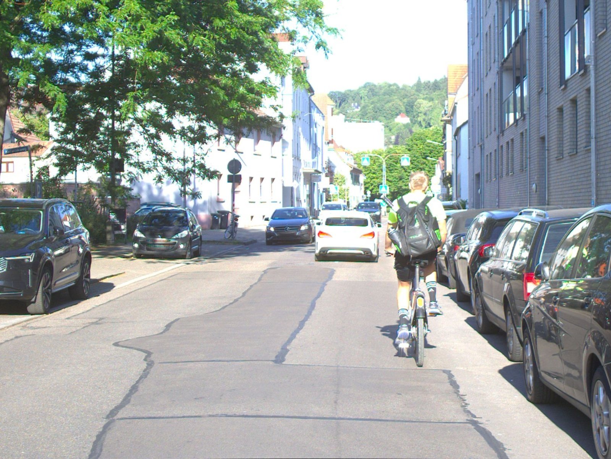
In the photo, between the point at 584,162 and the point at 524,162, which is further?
the point at 524,162

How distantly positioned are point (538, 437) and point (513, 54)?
45.7 metres

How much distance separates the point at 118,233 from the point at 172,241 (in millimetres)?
7815

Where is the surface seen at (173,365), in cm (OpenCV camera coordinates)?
(-127, 130, 1266)

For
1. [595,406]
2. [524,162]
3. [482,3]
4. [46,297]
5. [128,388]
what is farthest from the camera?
[482,3]

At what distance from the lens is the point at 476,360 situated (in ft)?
43.8

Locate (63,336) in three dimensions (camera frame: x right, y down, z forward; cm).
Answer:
(-299, 131, 1622)

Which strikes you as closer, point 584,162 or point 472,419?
point 472,419

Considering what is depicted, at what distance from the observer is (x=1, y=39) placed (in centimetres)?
2737

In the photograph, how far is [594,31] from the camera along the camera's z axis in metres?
27.6

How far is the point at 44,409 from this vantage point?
10.0 meters

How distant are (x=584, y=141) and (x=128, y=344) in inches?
708

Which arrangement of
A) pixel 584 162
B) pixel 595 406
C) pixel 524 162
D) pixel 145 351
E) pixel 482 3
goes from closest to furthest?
1. pixel 595 406
2. pixel 145 351
3. pixel 584 162
4. pixel 524 162
5. pixel 482 3

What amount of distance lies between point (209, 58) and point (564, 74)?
926 cm

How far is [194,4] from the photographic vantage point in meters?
30.3

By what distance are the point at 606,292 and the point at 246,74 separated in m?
26.6

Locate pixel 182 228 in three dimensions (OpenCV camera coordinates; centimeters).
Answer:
(-367, -1, 3911)

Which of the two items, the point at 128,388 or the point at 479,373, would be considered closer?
the point at 128,388

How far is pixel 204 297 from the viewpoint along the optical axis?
74.3 ft

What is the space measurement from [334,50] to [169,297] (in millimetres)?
12677

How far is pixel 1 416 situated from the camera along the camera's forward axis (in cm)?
969

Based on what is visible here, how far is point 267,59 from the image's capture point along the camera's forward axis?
34.7m

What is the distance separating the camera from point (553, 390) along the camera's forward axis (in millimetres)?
9999
